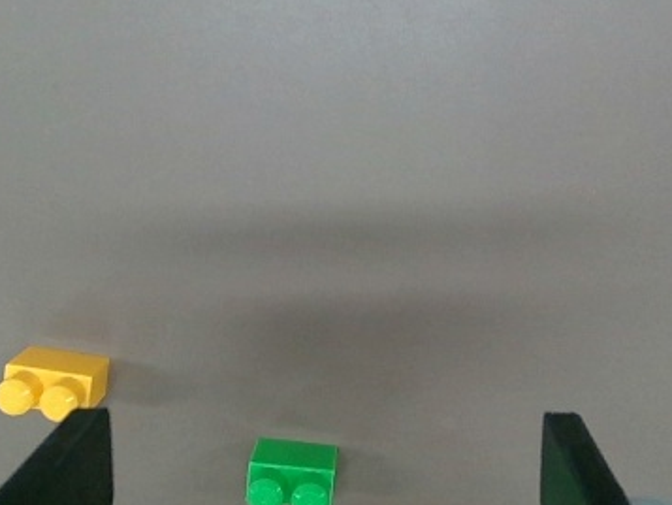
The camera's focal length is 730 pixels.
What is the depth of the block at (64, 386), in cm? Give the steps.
Physical size ≈ 7.1 cm
Endpoints: (4, 378), (107, 392)
Size in the image = √((107 − 4)² + (392 − 378)²) = 104 px
Distance = focal length × physical size ÷ size in the image = 730 × 7.1 ÷ 104 = 49.8 cm
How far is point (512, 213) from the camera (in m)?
0.55
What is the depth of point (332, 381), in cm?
56.2
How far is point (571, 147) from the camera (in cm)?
54.4
